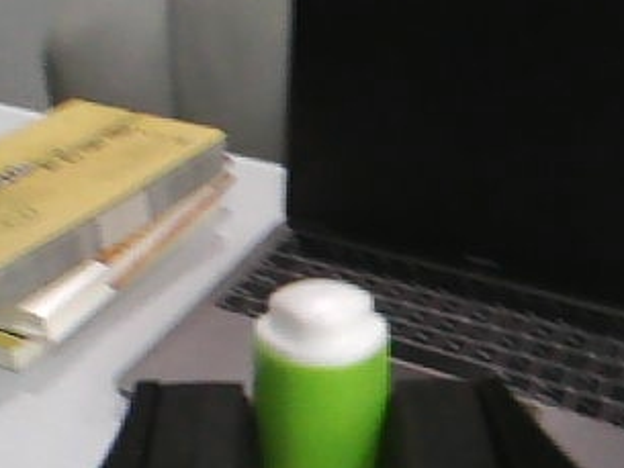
Input: what depth is the stacked books at pixel (25, 221) at
Reply in plain English.
Output: Relative to the camera, the stacked books at pixel (25, 221) sits at a depth of 23.4 inches.
Input: what depth is the spot at pixel (498, 254) at
Reply in plain English.
Output: Relative to the camera, the spot at pixel (498, 254) sits at a depth of 25.5 inches.
Input: what depth is the spot at pixel (136, 422) at
Reply in plain English.
Output: Relative to the camera, the spot at pixel (136, 422) sits at a depth of 4.2 inches.
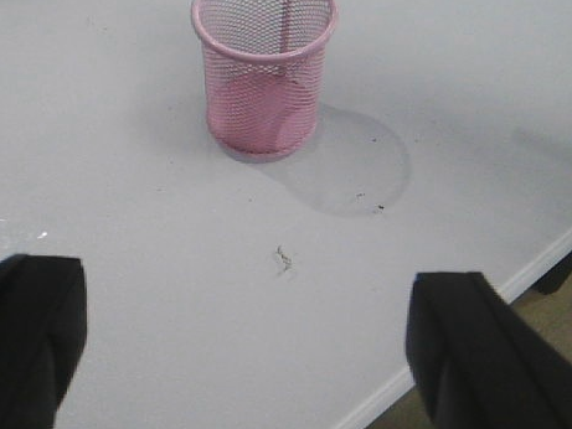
Input: what depth is the spot at pixel (536, 229) at
Reply in plain English.
Output: Relative to the camera, the spot at pixel (536, 229) sits at a depth of 15.8 inches.
Input: what depth is the bench at pixel (46, 170) at
Reply in plain English.
Output: Relative to the camera, the bench at pixel (46, 170) sits at a depth of 16.1 inches.
Input: what depth is the pink cup at pixel (264, 63) at
Reply in plain English.
Output: Relative to the camera, the pink cup at pixel (264, 63) sits at a depth of 13.2 inches.
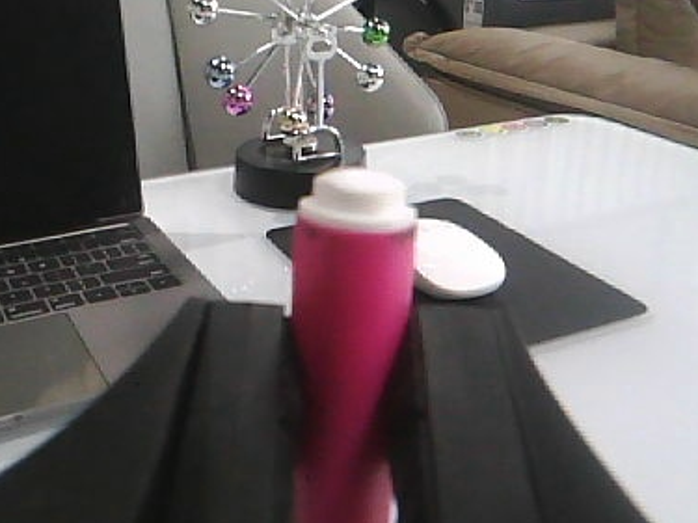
Input: what depth is the spot at pixel (168, 214) at
Reply in plain English.
Output: Relative to the camera, the spot at pixel (168, 214) sits at a depth of 25.8 inches.
Input: what depth is the spot at pixel (45, 501) at
Reply in plain English.
Output: Relative to the camera, the spot at pixel (45, 501) sits at a depth of 3.0 inches.
Input: what depth is the spot at pixel (226, 317) at
Reply in plain English.
Output: Relative to the camera, the spot at pixel (226, 317) sits at a depth of 4.3 inches.
